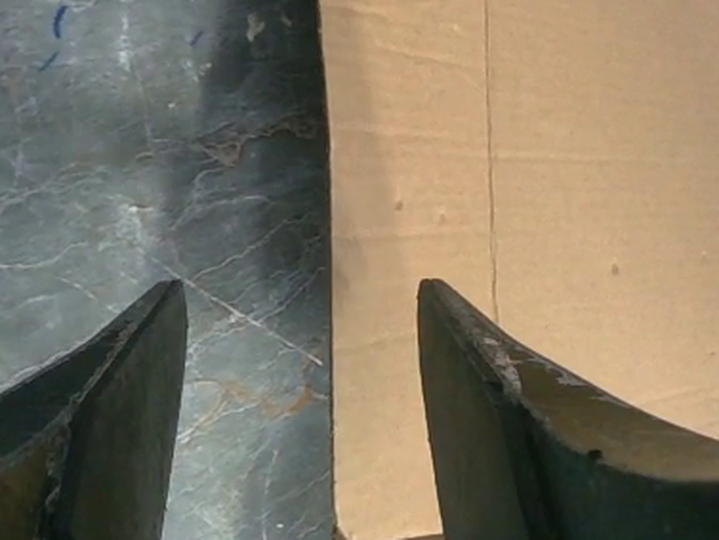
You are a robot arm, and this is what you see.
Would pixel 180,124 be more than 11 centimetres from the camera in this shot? Yep.
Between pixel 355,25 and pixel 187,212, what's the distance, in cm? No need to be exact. 6 centimetres.
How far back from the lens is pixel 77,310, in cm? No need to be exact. 18 centimetres.
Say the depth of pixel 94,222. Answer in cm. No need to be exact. 17 centimetres.
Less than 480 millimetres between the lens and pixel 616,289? Yep.
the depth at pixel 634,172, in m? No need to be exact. 0.23 metres.
